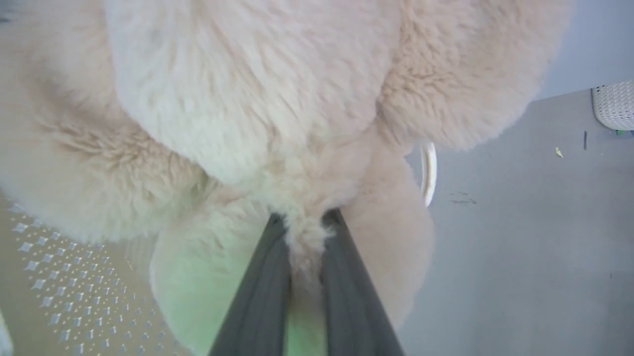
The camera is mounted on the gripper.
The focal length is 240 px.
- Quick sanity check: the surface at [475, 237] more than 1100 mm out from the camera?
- no
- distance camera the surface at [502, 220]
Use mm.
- 508 mm
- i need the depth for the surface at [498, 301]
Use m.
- 0.492 m
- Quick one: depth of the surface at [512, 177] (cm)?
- 52.6 cm
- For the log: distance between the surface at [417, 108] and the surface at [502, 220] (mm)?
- 571 mm
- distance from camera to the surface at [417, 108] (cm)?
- 9.5 cm
